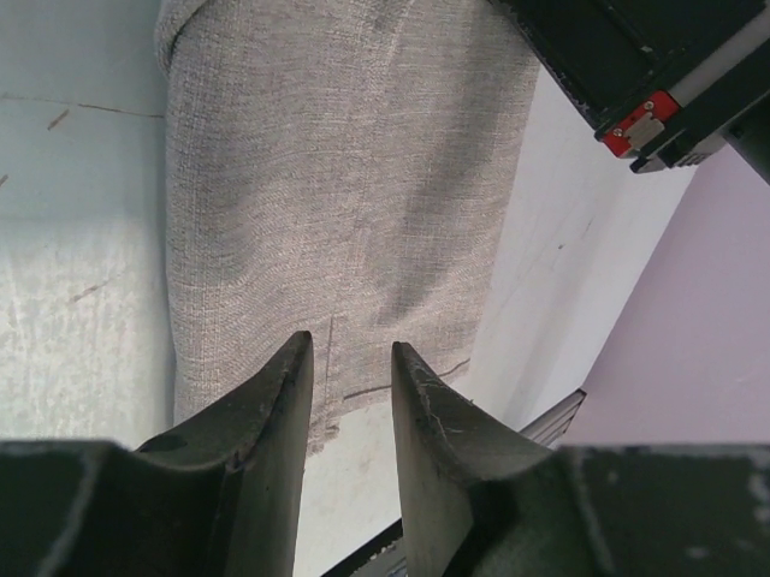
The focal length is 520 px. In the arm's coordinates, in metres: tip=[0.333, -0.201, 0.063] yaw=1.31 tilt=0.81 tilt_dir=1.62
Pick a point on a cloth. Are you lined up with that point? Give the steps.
Cloth: pixel (348, 105)
Where the gripper would land, going straight down: (256, 285)
Offset right in the picture ≈ 0.047 m
Offset up in the picture ≈ 0.049 m
Picture right, in the arm's axes = (cos(yaw), sin(yaw)) = (cos(1.31), sin(1.31)) = (0.258, 0.966)
Picture up, in the arm's axes = (-sin(yaw), cos(yaw)) = (-0.966, 0.258)
Move = offset right × picture right + offset up × picture up = 0.047 × (0.258, 0.966) + 0.049 × (-0.966, 0.258) = (-0.035, 0.058) m
Target = tip + move = (0.333, -0.201) + (-0.035, 0.058) = (0.298, -0.143) m
Length of the move = √((-0.035)² + 0.058²) = 0.068 m
Lined up (within 0.02 m)? 0.068 ≥ 0.02, so no
